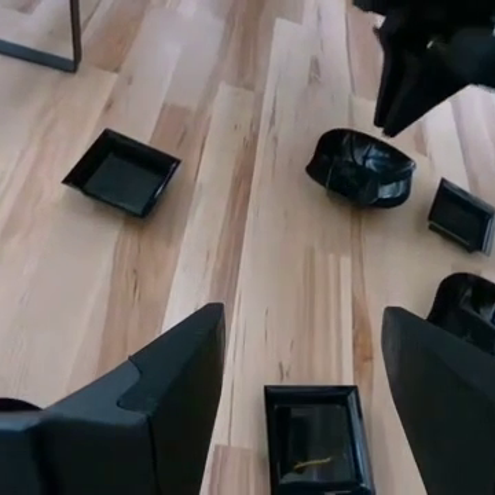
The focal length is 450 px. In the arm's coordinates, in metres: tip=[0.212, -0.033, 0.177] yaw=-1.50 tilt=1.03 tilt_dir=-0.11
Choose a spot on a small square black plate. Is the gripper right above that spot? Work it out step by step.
Small square black plate: pixel (121, 173)
Spot straight below the gripper: (200, 473)
Offset right in the picture ≈ -0.081 m
Offset up in the picture ≈ 0.195 m
Picture right, in the arm's axes = (cos(yaw), sin(yaw)) = (cos(-1.50), sin(-1.50)) = (0.071, -0.997)
Picture up, in the arm's axes = (-sin(yaw), cos(yaw)) = (0.997, 0.071)
Move = offset right × picture right + offset up × picture up = -0.081 × (0.071, -0.997) + 0.195 × (0.997, 0.071) = (0.189, 0.095) m
Target = tip + move = (0.212, -0.033) + (0.189, 0.095) = (0.401, 0.062) m
Length of the move = √(0.189² + 0.095²) = 0.212 m
Lined up (within 0.02 m)? 0.212 ≥ 0.02, so no
